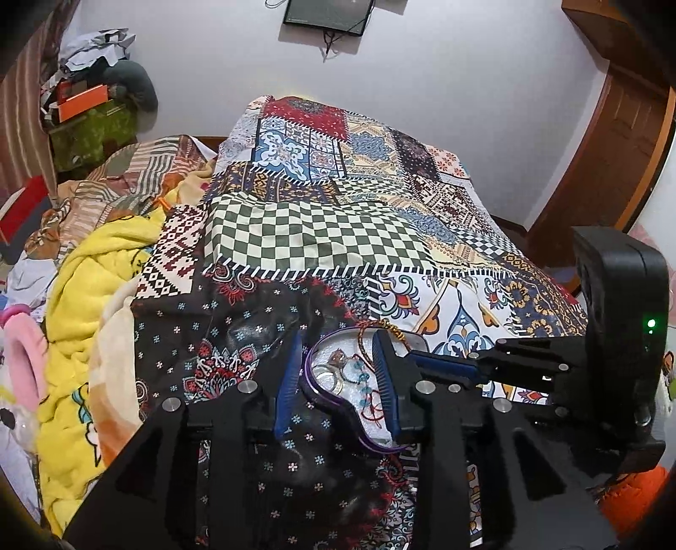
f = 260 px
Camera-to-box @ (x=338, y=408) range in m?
0.156m

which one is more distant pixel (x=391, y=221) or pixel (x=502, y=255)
Pixel (x=502, y=255)

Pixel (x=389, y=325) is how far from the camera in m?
0.197m

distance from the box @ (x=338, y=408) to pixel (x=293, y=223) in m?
0.196m

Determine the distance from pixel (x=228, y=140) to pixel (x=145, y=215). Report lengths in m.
0.295m

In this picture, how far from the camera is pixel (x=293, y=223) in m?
0.279m

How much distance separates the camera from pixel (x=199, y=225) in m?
0.275m

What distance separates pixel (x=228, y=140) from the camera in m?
0.504m

